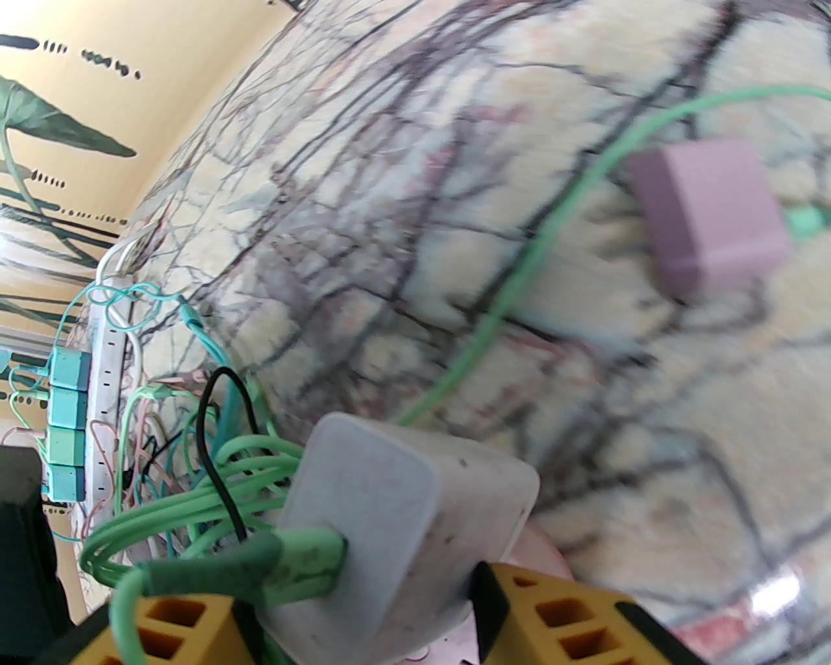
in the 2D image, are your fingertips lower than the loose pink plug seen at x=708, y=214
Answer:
Yes.
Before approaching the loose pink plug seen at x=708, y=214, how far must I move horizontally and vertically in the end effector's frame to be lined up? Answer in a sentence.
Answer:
The sideways and vertical offset from the gripper's axis to the loose pink plug seen at x=708, y=214 is 8.6 cm right and 7.5 cm up.
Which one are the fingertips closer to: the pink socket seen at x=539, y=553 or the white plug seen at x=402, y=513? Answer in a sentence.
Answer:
Comparing the pink socket seen at x=539, y=553 with the white plug seen at x=402, y=513, the fingertips are nearer to the white plug.
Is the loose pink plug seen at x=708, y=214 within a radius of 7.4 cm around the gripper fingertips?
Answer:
no
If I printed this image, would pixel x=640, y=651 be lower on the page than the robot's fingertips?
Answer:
Yes.
